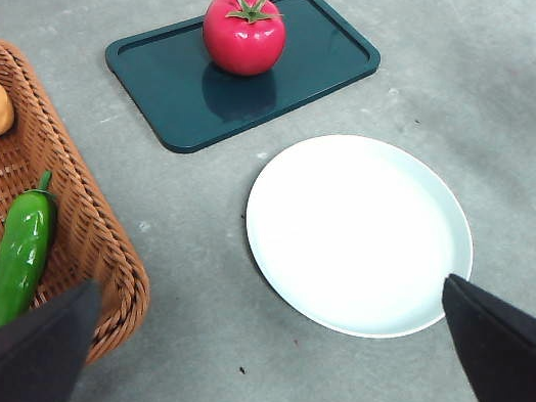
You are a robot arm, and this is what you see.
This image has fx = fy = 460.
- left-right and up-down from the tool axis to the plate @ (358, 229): right by 7.1 cm, down by 10.7 cm
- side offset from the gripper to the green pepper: left by 16.9 cm
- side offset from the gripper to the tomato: left by 2.9 cm
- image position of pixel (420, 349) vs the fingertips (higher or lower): lower
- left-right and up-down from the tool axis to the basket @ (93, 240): left by 11.9 cm, down by 7.5 cm
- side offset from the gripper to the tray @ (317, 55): right by 4.8 cm
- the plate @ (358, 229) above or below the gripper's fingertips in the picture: above
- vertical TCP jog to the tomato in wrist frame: up by 4.7 cm
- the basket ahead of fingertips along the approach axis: 16.8 cm
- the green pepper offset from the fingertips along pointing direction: 16.7 cm
